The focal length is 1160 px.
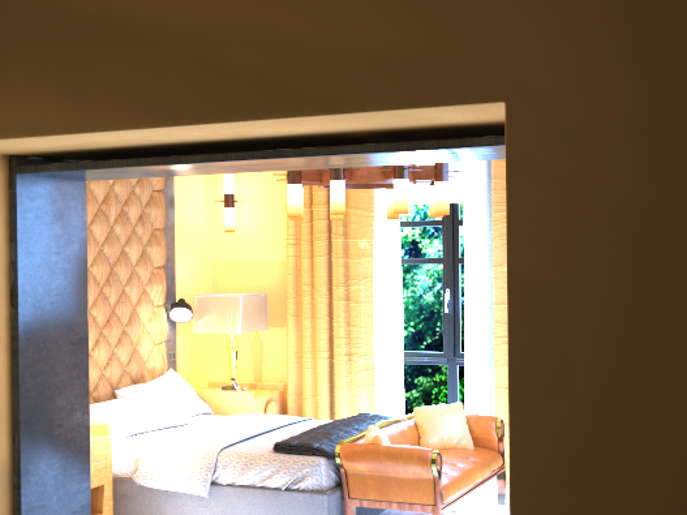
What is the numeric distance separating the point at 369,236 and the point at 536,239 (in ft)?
17.0

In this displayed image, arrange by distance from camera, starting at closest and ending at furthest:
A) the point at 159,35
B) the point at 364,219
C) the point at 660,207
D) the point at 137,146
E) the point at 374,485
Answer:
the point at 660,207
the point at 159,35
the point at 137,146
the point at 374,485
the point at 364,219

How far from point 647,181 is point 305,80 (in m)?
1.24

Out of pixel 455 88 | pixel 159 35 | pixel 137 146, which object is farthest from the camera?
pixel 137 146

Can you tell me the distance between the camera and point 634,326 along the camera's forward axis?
375 cm

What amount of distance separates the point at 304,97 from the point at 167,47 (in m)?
0.61

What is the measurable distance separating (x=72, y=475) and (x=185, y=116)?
2.25 m

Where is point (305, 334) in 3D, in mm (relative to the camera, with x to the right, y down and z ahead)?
(-303, 610, 9163)

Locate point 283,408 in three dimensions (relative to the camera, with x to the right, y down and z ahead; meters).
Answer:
(-0.49, 1.23, 9.38)

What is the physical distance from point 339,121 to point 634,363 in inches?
54.6

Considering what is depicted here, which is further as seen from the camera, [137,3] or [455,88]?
[137,3]

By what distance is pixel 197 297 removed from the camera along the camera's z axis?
354 inches

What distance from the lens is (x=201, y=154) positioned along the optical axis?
495cm

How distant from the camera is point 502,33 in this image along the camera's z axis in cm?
390

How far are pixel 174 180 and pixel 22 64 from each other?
4.42 meters

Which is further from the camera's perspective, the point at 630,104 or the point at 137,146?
the point at 137,146

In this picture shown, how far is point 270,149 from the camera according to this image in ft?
17.4

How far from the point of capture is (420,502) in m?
6.63

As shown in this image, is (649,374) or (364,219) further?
(364,219)

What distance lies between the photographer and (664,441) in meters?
3.72

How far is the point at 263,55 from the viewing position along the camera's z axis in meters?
4.23

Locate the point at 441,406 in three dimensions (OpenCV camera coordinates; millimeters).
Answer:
(662, 1015, 7963)

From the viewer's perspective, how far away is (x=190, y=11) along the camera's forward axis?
171 inches
